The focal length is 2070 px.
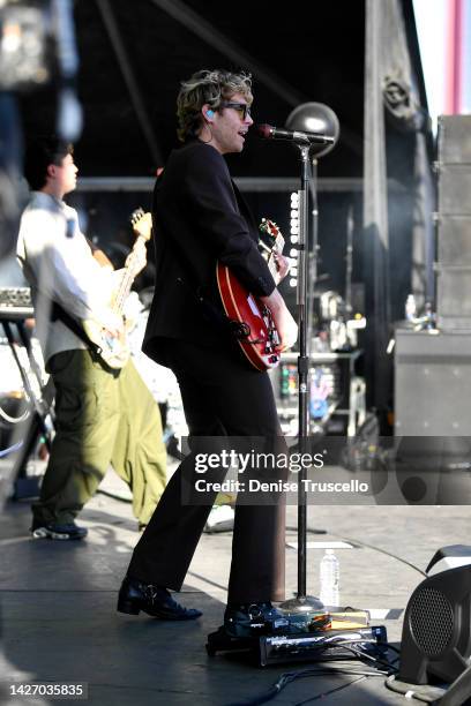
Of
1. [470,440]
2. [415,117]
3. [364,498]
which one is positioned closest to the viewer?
[364,498]

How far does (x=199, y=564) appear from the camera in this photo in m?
7.97

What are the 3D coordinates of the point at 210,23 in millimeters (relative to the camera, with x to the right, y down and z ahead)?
(-239, -3172, 19876)

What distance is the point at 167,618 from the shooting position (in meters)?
6.36

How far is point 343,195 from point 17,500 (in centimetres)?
1567

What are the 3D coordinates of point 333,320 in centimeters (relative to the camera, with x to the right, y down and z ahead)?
(80, -27, 1703)

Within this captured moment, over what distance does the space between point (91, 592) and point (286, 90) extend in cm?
1444

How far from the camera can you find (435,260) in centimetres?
1289

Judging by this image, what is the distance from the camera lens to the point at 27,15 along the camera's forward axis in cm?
446

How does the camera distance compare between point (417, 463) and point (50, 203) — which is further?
point (417, 463)

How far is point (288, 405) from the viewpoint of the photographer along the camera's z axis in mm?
14670

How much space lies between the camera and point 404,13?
15.7 m

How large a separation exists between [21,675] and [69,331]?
3591mm

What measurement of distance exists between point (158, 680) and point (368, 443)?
764 centimetres

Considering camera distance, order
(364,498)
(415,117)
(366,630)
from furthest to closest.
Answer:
(415,117) → (364,498) → (366,630)

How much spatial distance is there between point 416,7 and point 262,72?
5.40 m

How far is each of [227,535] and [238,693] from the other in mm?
4096

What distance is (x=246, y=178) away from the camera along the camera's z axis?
82.5 feet

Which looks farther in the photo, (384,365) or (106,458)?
(384,365)

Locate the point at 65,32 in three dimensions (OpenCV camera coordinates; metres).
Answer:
(-0.56, -1.05, 6.75)

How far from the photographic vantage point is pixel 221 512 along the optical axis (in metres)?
9.19

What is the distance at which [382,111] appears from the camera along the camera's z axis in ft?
48.6

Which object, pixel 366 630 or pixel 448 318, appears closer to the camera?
pixel 366 630
